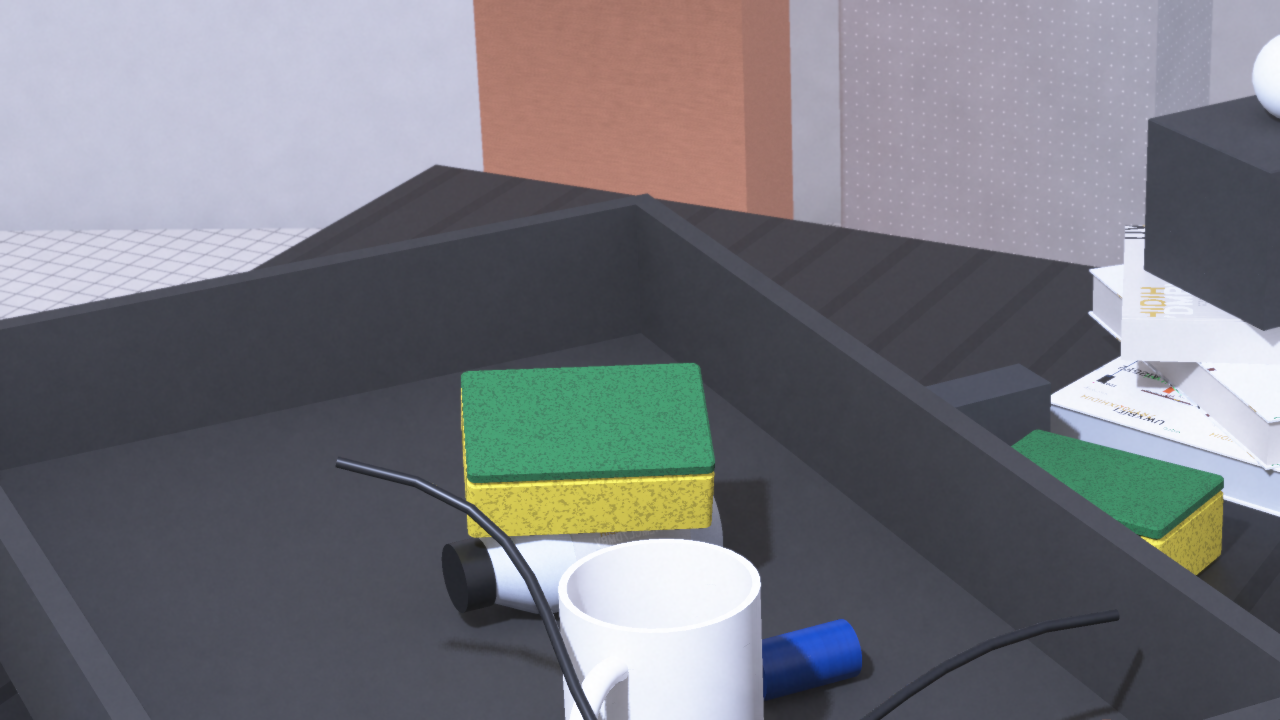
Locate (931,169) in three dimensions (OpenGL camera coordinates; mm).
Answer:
(277, 181, -2854)

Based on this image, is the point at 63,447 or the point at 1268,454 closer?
the point at 1268,454

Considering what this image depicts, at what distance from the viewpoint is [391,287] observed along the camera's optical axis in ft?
4.94

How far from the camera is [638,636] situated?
43.14 inches

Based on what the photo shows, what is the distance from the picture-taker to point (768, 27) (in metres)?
2.51

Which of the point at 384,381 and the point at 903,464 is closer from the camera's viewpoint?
the point at 903,464

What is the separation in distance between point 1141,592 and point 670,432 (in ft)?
0.70

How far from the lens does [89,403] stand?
145.8 cm

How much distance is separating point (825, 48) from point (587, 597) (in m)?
2.54

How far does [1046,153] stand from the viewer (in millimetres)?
2788

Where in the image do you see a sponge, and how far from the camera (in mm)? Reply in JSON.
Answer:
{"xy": [587, 449], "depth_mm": 1249}

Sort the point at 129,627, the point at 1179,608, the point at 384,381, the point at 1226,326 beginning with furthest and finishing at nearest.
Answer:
the point at 384,381 > the point at 1226,326 > the point at 129,627 > the point at 1179,608

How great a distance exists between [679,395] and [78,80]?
2581 millimetres

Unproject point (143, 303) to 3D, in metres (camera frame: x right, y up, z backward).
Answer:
(-0.240, 0.027, -1.452)

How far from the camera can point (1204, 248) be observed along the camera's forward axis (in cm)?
140.5

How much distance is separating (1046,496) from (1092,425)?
0.21 m

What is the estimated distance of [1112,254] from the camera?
9.163ft

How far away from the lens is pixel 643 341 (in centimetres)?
156.7
